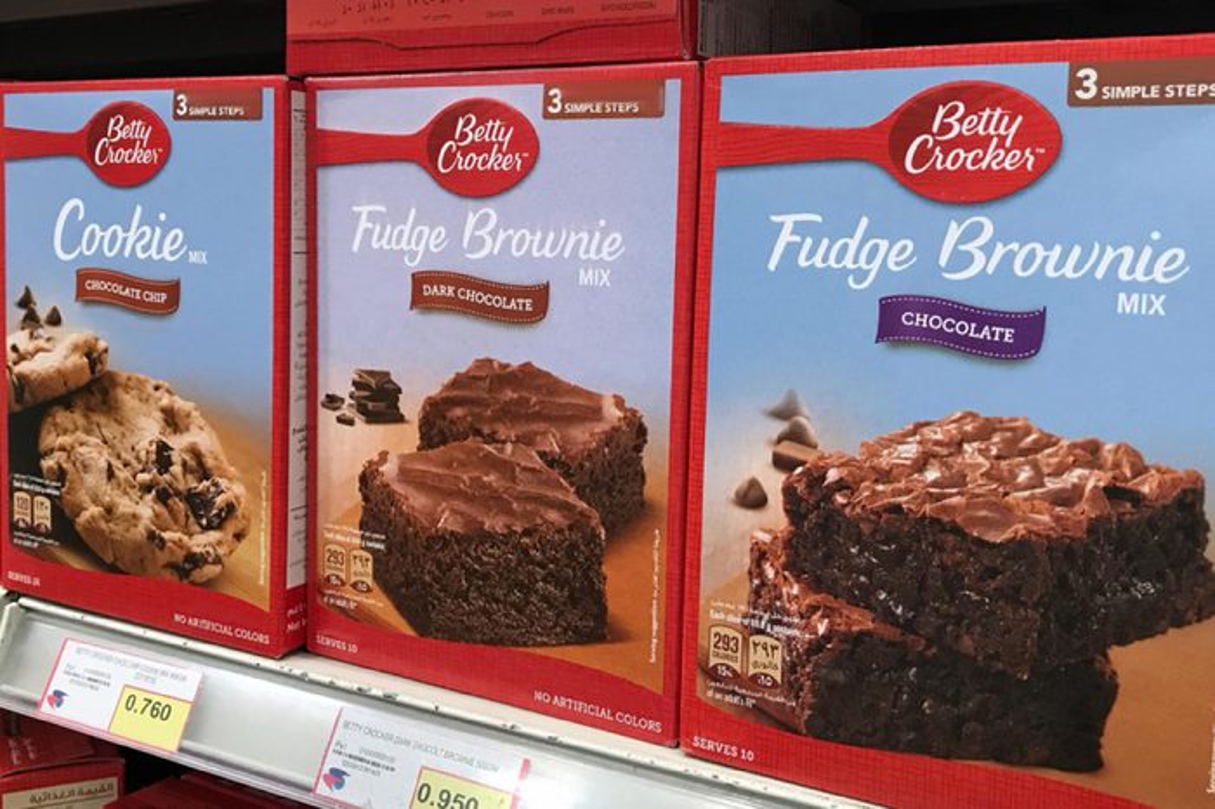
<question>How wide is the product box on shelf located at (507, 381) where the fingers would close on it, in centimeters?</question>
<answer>Roughly 11.7 centimeters.</answer>
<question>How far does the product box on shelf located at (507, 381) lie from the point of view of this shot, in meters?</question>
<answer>Close to 0.595 meters.</answer>
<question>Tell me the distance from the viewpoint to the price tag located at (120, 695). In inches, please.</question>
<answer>It's roughly 26.2 inches from the lens.</answer>
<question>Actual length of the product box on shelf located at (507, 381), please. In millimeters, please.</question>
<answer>around 200 millimeters</answer>
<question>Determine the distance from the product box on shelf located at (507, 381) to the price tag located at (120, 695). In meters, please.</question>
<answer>Roughly 0.193 meters in a straight line.</answer>
